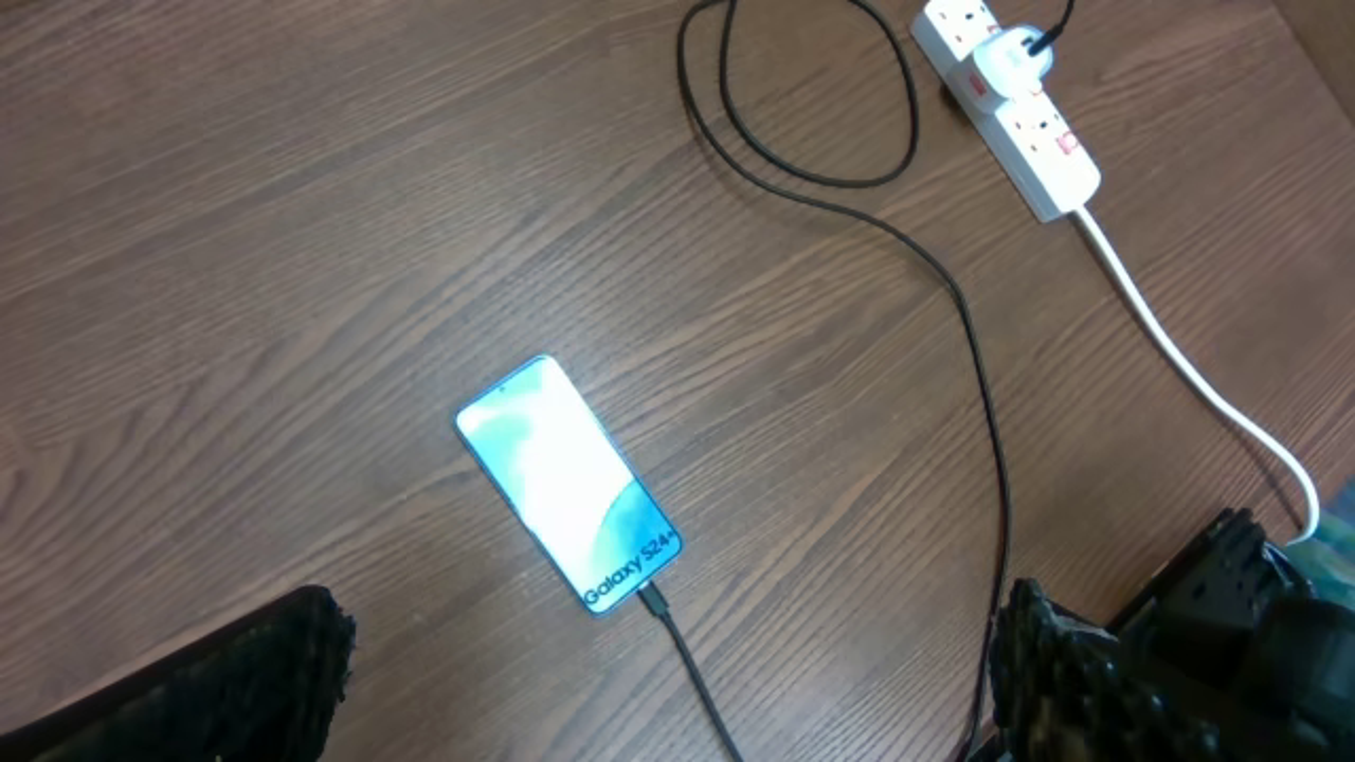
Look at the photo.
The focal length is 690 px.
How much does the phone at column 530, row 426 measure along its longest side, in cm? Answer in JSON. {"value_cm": 15.8}
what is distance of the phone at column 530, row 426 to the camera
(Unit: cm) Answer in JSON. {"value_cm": 44.2}
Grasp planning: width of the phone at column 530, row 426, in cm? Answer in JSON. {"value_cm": 7.3}
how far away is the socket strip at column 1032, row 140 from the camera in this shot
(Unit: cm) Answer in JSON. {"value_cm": 55.8}
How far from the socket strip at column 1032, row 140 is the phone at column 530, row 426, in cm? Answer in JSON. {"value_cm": 46.0}
